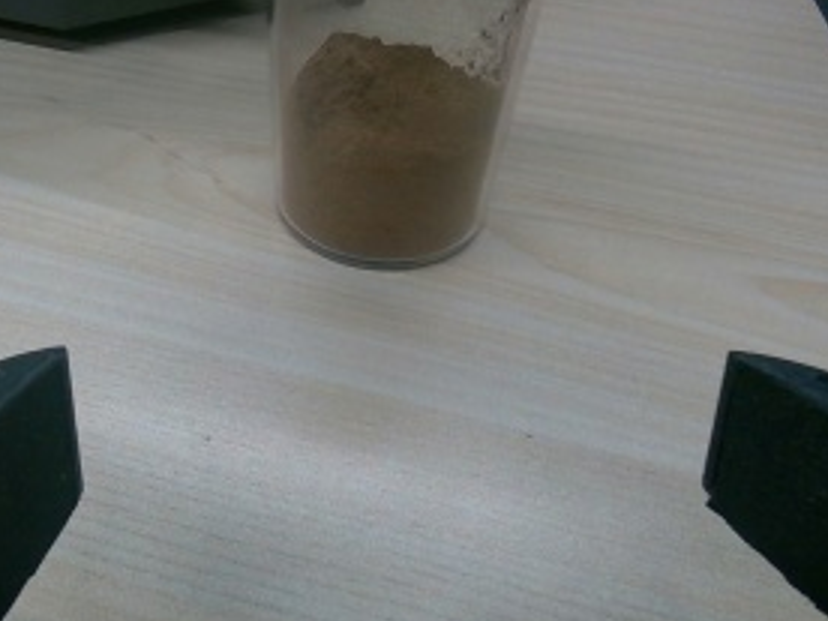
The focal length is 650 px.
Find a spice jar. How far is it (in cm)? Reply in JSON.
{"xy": [394, 127], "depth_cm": 14.8}
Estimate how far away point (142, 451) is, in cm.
13.4
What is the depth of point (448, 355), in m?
0.15
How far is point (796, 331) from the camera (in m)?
0.16
